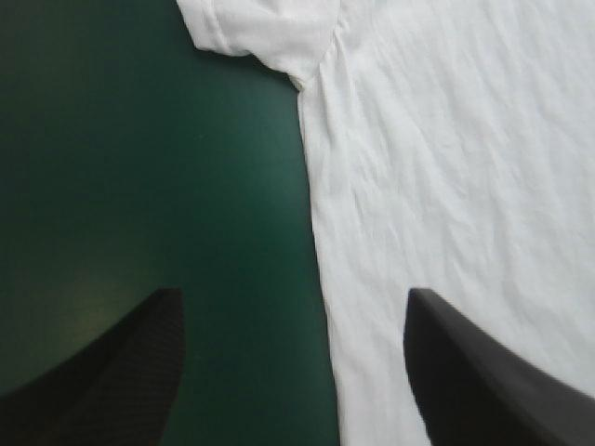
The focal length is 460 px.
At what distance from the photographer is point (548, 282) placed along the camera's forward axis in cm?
27.2

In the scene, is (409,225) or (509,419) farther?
(409,225)

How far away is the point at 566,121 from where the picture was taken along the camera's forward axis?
0.917ft

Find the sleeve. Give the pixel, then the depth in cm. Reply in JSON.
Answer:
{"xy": [260, 28], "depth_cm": 26.5}

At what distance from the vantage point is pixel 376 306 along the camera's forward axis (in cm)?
26.4

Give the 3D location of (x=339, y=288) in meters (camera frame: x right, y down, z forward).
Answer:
(0.027, 0.051, 0.264)

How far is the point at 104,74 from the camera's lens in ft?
0.915

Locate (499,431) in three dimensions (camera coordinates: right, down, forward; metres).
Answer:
(0.031, 0.035, 0.071)

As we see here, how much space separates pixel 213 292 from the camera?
0.273 meters

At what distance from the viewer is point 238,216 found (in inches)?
10.84

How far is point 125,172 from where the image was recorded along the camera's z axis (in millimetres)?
277

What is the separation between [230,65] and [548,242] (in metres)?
0.217

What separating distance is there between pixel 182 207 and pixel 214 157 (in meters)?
0.036

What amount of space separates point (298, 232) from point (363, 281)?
0.047 m

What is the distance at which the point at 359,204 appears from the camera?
27.2cm

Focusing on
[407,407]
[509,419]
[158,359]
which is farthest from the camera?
[407,407]

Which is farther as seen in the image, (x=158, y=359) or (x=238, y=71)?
(x=238, y=71)

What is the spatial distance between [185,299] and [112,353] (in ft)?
0.639
